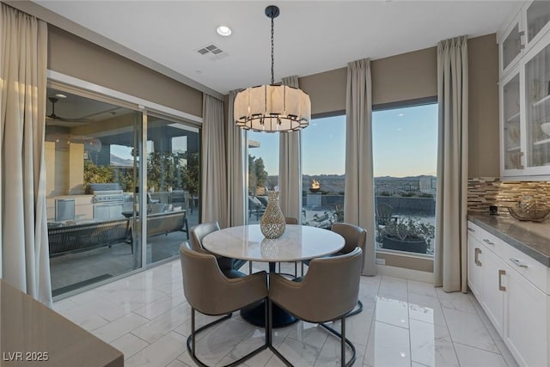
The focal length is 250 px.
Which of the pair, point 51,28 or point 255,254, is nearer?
point 255,254

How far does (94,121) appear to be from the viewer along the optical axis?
3.04 m

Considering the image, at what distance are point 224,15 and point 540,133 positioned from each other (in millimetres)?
3052

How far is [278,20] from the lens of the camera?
8.32 ft

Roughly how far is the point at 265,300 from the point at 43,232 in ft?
7.61

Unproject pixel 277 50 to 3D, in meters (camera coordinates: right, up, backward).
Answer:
(0.03, 1.69, -3.12)

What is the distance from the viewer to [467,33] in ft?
9.20

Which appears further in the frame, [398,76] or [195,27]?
[398,76]

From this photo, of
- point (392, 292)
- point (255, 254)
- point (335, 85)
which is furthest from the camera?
point (335, 85)

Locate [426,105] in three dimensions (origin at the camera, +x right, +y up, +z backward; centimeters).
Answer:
(202, 104, -328)

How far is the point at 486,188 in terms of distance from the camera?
283 cm

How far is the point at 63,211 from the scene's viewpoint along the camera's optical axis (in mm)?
2783

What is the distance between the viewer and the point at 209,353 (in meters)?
1.87

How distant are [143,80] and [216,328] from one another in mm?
3328

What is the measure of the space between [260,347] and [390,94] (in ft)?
10.8

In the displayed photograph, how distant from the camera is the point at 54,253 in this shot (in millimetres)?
2773

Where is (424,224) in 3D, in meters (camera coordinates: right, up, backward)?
(2.03, -0.56, -3.35)

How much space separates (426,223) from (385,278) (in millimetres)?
931

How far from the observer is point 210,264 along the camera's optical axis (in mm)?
1660

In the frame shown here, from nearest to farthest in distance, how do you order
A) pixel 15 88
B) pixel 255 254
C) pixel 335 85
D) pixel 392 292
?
pixel 255 254, pixel 15 88, pixel 392 292, pixel 335 85

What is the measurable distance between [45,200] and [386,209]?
414 centimetres

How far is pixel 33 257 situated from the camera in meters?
2.33

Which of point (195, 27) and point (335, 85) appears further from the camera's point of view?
point (335, 85)
